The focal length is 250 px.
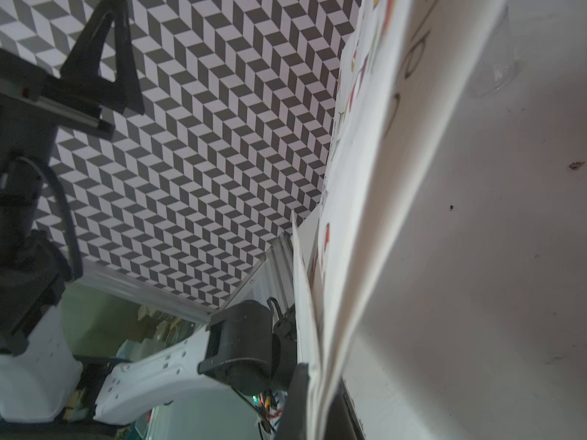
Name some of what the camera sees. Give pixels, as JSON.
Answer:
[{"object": "bag", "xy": [368, 190]}]

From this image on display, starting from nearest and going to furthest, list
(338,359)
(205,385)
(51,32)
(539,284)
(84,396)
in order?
1. (338,359)
2. (539,284)
3. (205,385)
4. (84,396)
5. (51,32)

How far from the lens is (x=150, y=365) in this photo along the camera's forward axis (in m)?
0.287

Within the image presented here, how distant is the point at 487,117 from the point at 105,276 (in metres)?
0.708

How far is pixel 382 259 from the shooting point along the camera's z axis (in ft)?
0.210

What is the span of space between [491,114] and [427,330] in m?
0.262

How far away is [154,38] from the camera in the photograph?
0.395m

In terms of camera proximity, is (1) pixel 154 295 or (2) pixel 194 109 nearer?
(2) pixel 194 109

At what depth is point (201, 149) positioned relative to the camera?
0.481 m

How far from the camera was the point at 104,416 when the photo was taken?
0.936 ft

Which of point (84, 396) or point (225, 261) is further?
point (225, 261)

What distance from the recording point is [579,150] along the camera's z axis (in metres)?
0.222

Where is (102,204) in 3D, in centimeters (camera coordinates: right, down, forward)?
(-36.2, -2.5, 48.0)

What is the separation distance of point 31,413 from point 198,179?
0.368 metres

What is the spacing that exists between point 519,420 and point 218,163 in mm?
513

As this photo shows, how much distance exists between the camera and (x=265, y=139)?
1.647ft

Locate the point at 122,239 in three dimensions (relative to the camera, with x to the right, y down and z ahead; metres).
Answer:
(-0.351, 0.039, 0.516)

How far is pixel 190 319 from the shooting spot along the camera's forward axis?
0.601 m
